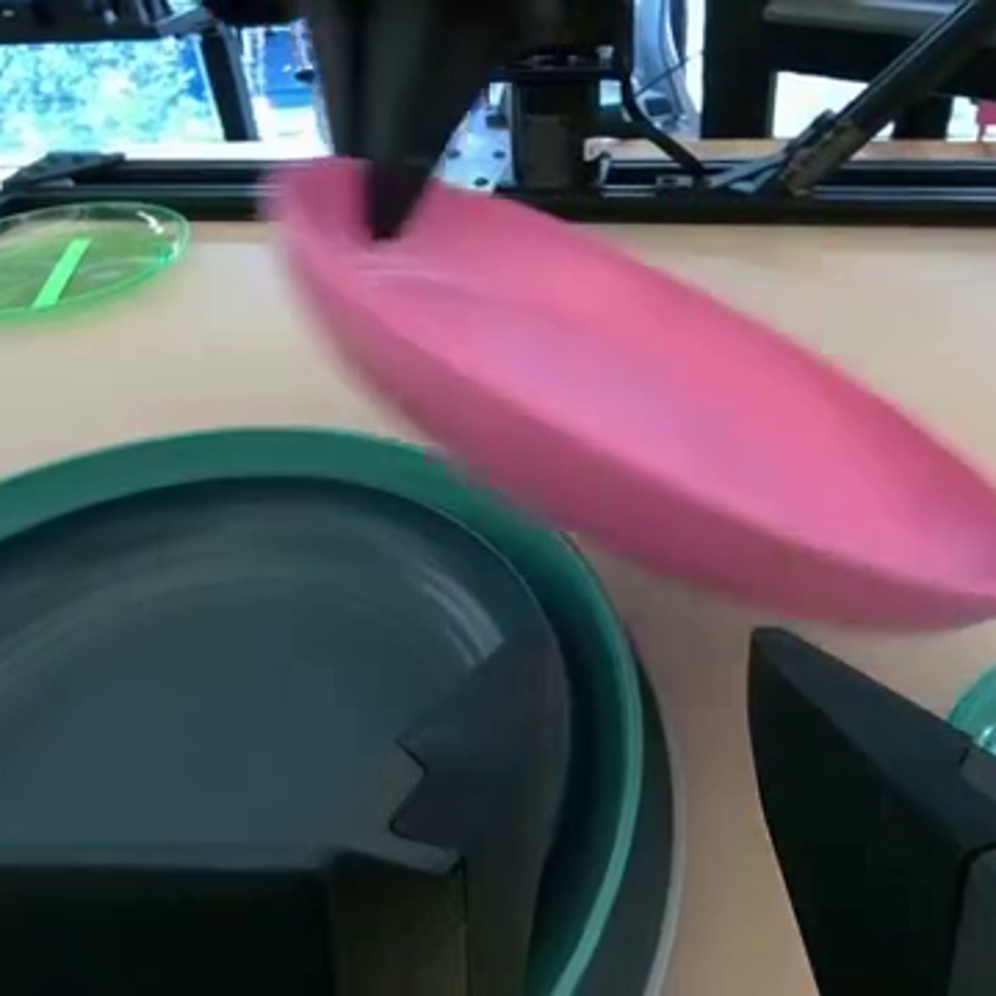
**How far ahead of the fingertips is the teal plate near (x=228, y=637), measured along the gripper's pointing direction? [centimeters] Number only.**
13.8

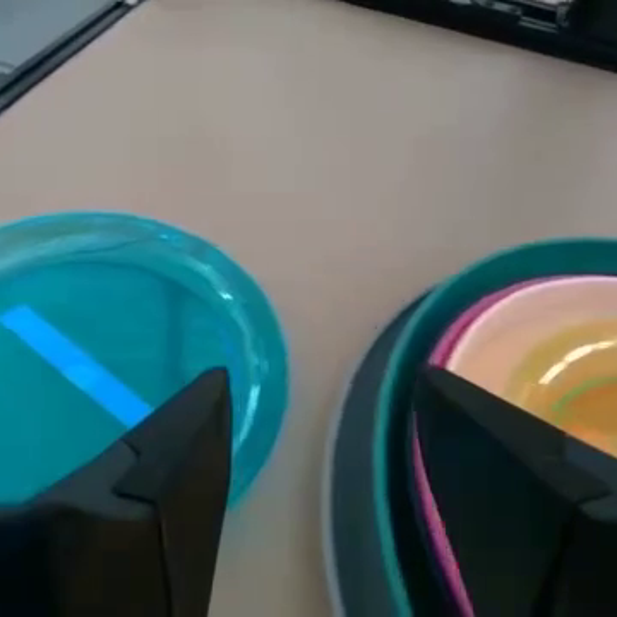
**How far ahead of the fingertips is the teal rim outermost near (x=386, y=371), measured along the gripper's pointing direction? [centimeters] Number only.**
7.2

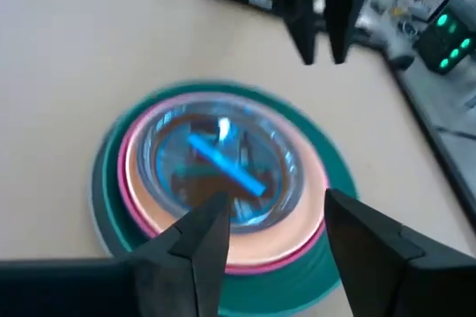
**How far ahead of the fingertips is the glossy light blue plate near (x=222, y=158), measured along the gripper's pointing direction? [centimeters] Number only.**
17.2

